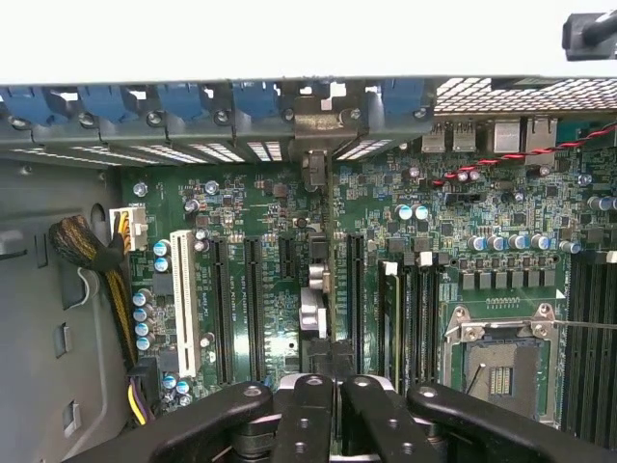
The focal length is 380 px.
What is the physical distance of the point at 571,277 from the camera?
9.55 inches

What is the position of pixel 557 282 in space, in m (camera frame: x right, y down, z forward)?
(0.162, 0.030, 0.243)

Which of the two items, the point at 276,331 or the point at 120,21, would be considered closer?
the point at 120,21

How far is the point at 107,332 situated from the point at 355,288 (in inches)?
5.77

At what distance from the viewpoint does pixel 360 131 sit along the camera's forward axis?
0.396 feet

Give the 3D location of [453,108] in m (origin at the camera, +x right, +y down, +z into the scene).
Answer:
(0.071, -0.062, 0.183)

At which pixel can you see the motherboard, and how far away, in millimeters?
(270, 298), 236 millimeters

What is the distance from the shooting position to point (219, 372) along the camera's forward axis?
0.24 meters

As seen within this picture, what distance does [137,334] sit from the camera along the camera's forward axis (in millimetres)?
231

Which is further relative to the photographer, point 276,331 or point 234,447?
point 276,331

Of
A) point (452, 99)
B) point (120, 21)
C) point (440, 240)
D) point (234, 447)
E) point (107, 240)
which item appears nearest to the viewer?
point (120, 21)

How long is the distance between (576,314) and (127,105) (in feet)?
0.91

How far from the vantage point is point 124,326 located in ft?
0.74

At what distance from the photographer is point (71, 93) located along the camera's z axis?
4.34 inches

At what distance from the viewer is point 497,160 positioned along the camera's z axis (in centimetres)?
19.2

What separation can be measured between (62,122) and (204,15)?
66 millimetres

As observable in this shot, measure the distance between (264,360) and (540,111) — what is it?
0.684 feet

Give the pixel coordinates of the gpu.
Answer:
[328,260]

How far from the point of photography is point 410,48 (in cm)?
7.6
